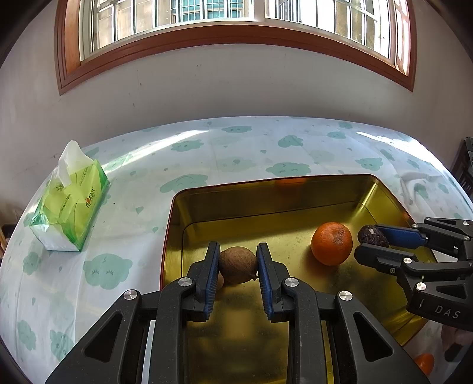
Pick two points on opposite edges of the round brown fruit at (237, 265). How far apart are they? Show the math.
Actual size: about 2.4 cm
Endpoints: (232, 246), (243, 283)
Size in pixels = sqrt((243 - 232)^2 + (283 - 246)^2) = 39 px
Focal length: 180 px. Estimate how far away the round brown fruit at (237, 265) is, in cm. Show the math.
Depth = focal length * actual size / size in pixels = 180 * 2.4 / 39 = 11.1 cm
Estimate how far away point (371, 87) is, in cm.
47.7
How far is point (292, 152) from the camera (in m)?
0.312
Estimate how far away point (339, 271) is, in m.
0.150
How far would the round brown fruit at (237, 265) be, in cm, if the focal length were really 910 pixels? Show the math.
Depth = focal length * actual size / size in pixels = 910 * 2.4 / 39 = 56.0 cm
